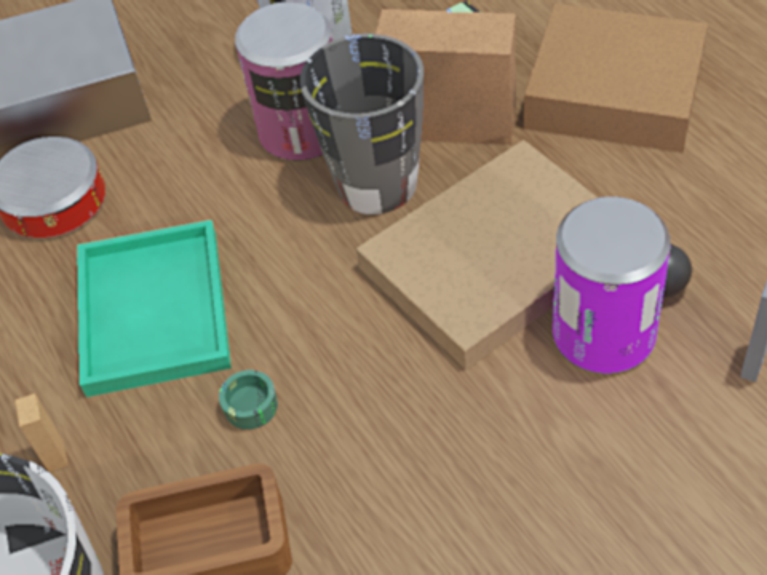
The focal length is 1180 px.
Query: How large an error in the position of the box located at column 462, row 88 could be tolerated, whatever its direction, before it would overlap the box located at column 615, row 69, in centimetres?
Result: Roughly 0.9 centimeters
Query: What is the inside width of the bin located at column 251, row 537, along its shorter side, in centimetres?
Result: Roughly 5.0 centimeters
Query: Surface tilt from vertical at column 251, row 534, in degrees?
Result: Roughly 90 deg
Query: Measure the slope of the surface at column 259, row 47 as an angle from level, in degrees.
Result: Roughly 2 deg
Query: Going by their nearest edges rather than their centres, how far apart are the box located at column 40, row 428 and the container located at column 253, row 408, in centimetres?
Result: Roughly 10.9 centimeters
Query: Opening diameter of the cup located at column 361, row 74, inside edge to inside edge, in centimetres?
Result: Roughly 8.3 centimeters
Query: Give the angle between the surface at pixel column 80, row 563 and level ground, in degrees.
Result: Roughly 88 deg
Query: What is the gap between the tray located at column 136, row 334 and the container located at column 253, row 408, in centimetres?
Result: Roughly 1.8 centimeters
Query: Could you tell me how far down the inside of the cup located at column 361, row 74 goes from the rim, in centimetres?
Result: Roughly 11.3 centimeters
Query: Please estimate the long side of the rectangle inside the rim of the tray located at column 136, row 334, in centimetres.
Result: Roughly 12.2 centimeters
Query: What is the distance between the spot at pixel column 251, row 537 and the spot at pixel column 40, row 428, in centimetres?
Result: Roughly 15.4 centimeters
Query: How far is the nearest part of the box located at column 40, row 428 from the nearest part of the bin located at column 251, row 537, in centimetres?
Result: Roughly 6.8 centimeters
